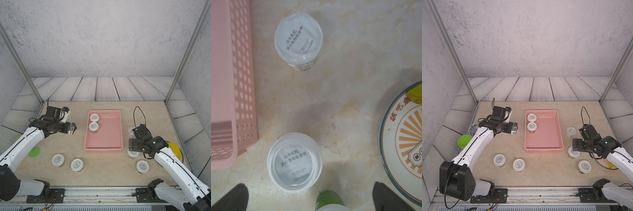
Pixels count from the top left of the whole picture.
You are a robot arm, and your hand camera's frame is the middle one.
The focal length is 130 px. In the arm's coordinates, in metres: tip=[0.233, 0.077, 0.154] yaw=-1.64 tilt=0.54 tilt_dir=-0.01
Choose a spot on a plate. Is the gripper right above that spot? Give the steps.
Plate: at (410, 140)
Going straight down, the gripper lands at: (314, 157)
Gap right in the picture ~ 0.166 m
Gap up in the picture ~ 0.012 m
Picture right, in the arm's axes = (cos(yaw), sin(yaw)) = (cos(-1.64), sin(-1.64)) = (-0.069, -0.998)
Picture up, in the arm's axes = (-sin(yaw), cos(yaw)) = (0.998, -0.069)
Move = gap right * picture right + gap up * picture up = 0.166 * (-0.069, -0.998) + 0.012 * (0.998, -0.069) = (0.001, -0.166) m
Goal = tip + move = (0.233, 0.077) + (0.001, -0.166) = (0.234, -0.089) m
Distance to move = sqrt(0.001**2 + (-0.166)**2) = 0.166 m
Lined up (within 0.02 m)? 0.166 >= 0.02, so no
